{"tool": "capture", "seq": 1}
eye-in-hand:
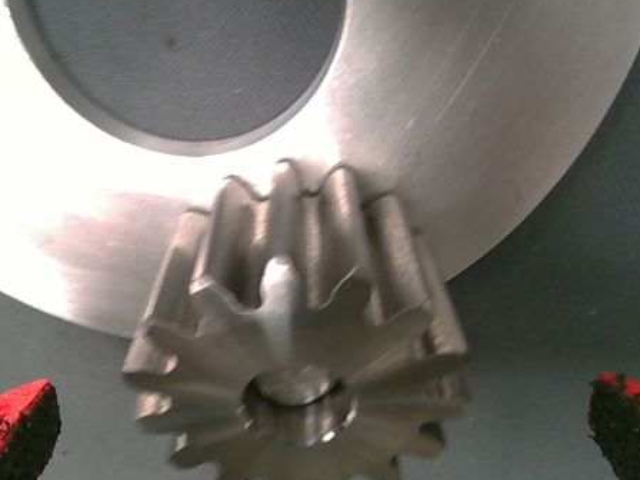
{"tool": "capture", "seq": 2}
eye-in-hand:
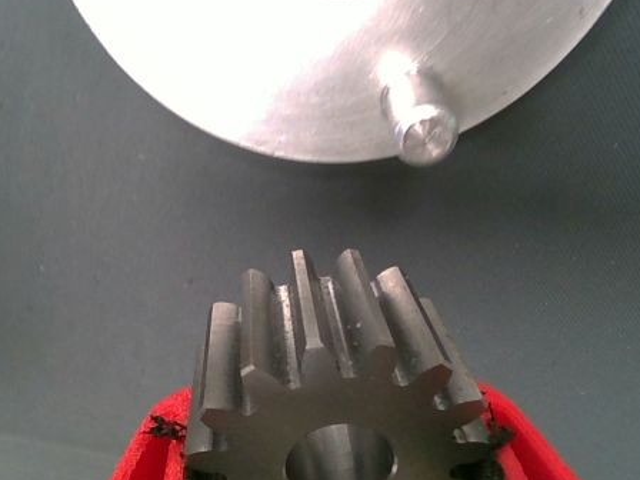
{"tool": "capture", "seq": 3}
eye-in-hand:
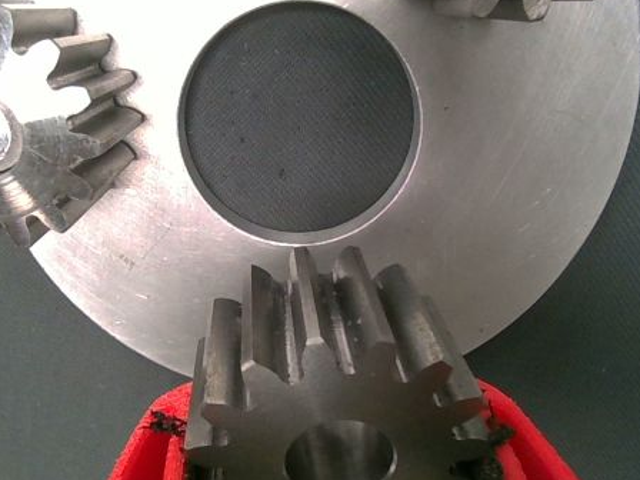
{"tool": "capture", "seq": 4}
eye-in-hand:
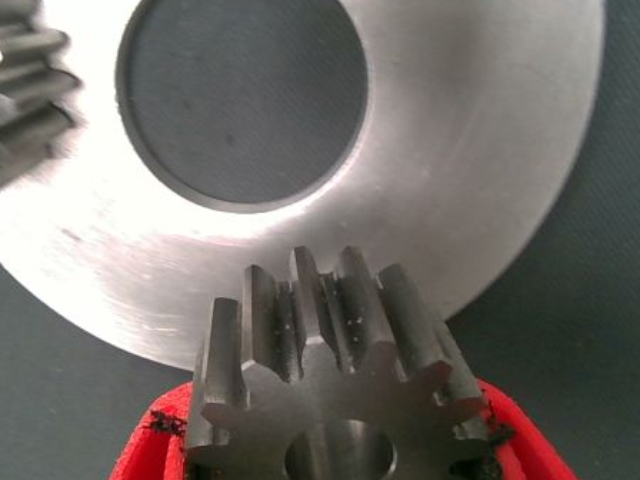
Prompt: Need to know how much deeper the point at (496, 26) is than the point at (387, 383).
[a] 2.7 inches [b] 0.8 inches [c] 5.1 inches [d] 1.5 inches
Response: [d] 1.5 inches

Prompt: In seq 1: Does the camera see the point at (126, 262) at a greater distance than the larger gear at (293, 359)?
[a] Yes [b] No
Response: [a] Yes

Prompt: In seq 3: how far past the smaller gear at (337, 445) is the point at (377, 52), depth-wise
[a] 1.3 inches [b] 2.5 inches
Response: [a] 1.3 inches

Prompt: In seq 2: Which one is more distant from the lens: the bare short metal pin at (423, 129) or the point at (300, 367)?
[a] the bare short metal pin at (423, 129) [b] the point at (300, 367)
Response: [a] the bare short metal pin at (423, 129)

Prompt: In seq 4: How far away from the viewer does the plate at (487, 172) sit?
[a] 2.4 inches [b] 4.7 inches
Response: [b] 4.7 inches

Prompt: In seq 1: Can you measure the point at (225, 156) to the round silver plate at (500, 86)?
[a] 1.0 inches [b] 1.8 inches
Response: [b] 1.8 inches

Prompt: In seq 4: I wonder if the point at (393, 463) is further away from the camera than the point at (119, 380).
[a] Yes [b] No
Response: [b] No

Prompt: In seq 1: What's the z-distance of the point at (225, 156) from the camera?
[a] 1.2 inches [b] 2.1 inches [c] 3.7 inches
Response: [c] 3.7 inches

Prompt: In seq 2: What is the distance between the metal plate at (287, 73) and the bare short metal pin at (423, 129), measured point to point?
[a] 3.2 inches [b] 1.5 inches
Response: [b] 1.5 inches

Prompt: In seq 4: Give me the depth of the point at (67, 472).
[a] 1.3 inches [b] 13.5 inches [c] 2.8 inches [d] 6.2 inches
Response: [d] 6.2 inches

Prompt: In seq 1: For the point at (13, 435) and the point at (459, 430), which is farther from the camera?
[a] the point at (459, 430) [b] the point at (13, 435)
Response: [a] the point at (459, 430)

